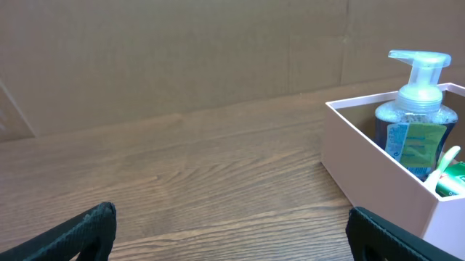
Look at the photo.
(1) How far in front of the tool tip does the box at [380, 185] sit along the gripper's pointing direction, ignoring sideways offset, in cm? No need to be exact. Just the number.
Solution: 11
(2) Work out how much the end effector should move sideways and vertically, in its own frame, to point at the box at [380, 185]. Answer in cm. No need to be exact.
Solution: 15 to the right / 8 down
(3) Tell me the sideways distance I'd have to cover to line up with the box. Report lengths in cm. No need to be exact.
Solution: 15 to the right
